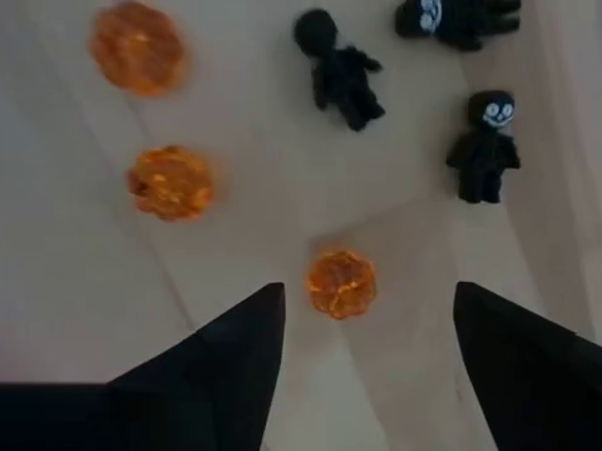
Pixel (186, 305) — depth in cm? 14.1
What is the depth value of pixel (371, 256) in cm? 14.0
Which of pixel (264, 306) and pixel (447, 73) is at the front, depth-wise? pixel (264, 306)
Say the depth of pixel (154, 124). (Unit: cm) 12.5
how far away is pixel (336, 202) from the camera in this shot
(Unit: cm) 13.4
